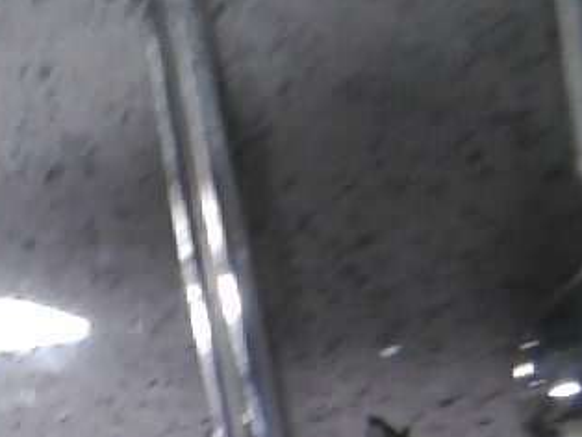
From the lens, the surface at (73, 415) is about 18.0 centimeters away.
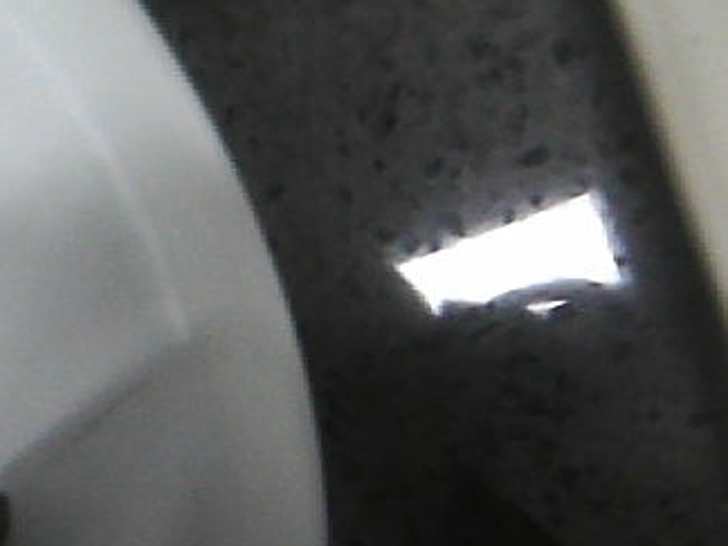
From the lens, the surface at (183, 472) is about 11.5 centimeters away.
